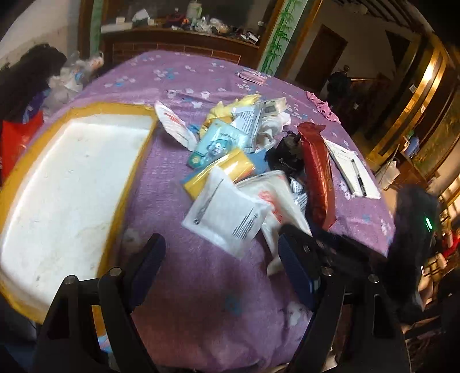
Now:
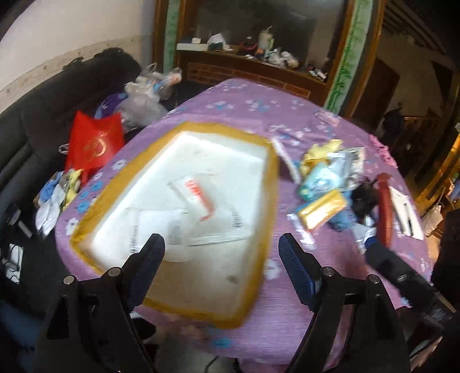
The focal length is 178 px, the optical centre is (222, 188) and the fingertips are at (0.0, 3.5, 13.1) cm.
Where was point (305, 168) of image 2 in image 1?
[203, 131]
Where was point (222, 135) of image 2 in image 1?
[108, 114]
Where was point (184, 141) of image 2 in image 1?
[72, 130]
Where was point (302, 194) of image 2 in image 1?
[193, 162]
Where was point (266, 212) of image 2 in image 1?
[128, 189]
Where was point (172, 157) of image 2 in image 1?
[58, 151]
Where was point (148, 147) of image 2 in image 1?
[32, 147]
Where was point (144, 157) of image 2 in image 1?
[29, 159]
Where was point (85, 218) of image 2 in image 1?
out of view
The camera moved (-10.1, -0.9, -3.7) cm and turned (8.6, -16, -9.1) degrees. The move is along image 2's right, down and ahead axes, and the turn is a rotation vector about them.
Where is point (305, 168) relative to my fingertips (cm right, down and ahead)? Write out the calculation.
In image 1: (203, 131)
Lens distortion: too large to triangulate
Depth ≈ 31.8 cm
Right of the camera ≈ 16.2 cm
Down from the camera ≈ -3.9 cm
Offset = (right, down, depth) − fingertips = (16.2, -3.9, 31.8) − (0.0, 3.5, 13.1) = (16.2, -7.4, 18.7) cm
Would closing now pinch that exact spot? no
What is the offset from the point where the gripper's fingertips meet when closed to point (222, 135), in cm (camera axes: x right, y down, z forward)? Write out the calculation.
In image 1: (108, 114)
Lens distortion: too large to triangulate
Depth ≈ 32.0 cm
Right of the camera ≈ 0.1 cm
Down from the camera ≈ -9.8 cm
Offset = (right, down, depth) − fingertips = (0.1, -9.8, 32.0) − (0.0, 3.5, 13.1) = (0.1, -13.3, 18.9) cm
Would closing now pinch that exact spot? no
